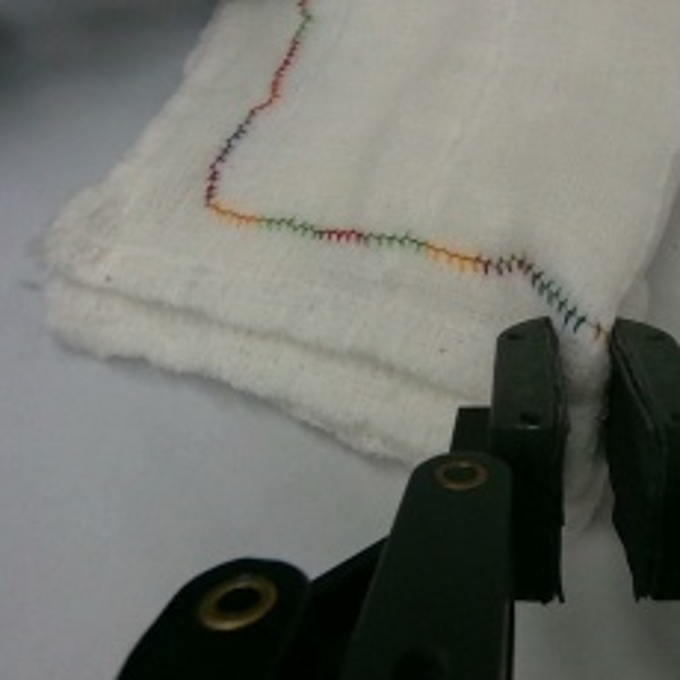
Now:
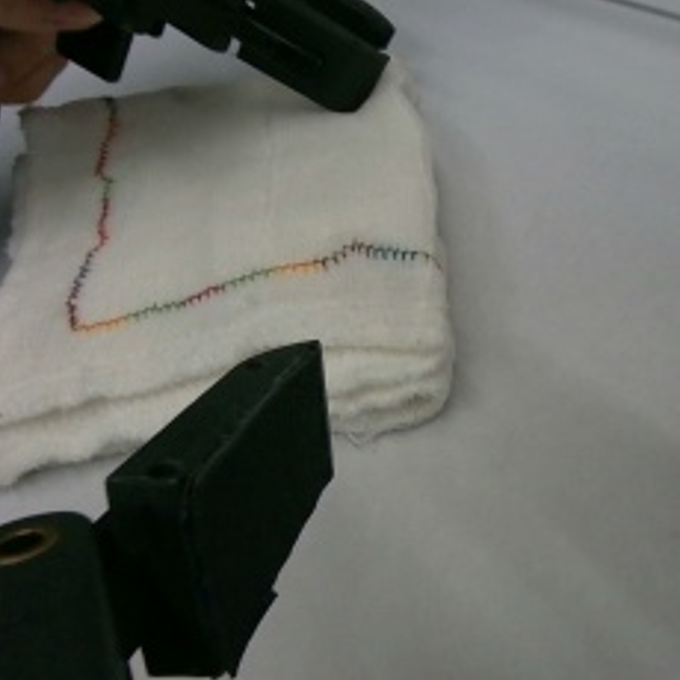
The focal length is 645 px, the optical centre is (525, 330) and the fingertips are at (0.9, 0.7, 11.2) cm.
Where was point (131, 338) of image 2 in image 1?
[255, 251]
